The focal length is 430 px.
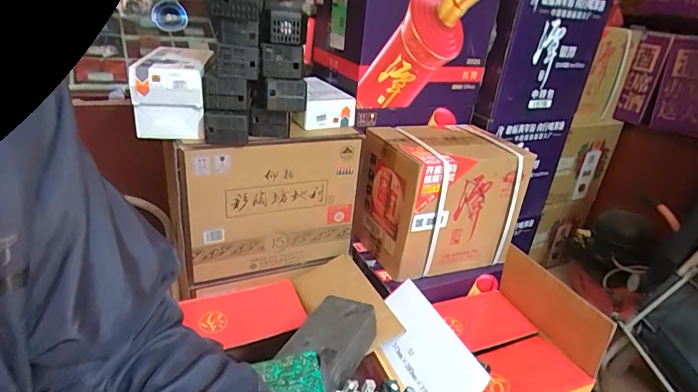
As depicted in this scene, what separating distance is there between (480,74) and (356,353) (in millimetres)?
682

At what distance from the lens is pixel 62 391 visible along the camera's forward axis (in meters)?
0.273

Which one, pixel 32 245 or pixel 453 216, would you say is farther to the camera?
pixel 453 216

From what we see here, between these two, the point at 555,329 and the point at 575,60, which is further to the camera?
the point at 575,60

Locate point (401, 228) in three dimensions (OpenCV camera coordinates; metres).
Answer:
(0.110, 0.067, 0.899)

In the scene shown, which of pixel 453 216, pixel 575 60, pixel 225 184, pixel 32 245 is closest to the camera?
pixel 32 245

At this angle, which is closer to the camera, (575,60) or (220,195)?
(220,195)

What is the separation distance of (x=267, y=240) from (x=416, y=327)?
0.357 m

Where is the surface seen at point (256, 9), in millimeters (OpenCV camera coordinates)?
(-149, -300, 692)

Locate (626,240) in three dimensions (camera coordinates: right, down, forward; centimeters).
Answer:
(76.8, 12.2, 119.2)

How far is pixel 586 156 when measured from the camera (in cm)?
139.1

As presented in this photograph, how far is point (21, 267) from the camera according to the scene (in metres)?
0.227

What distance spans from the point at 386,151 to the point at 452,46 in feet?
0.923

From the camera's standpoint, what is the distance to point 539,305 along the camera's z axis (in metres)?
0.921

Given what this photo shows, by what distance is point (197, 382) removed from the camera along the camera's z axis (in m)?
0.295

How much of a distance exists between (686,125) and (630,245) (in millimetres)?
444

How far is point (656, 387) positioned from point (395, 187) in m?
0.862

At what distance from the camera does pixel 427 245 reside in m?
0.938

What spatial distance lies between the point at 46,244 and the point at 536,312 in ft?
3.051

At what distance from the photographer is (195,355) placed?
12.60 inches

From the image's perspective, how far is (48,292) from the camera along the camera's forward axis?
24.1 centimetres

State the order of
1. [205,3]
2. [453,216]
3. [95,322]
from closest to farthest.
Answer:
[95,322] → [453,216] → [205,3]

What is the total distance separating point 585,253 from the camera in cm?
139.7
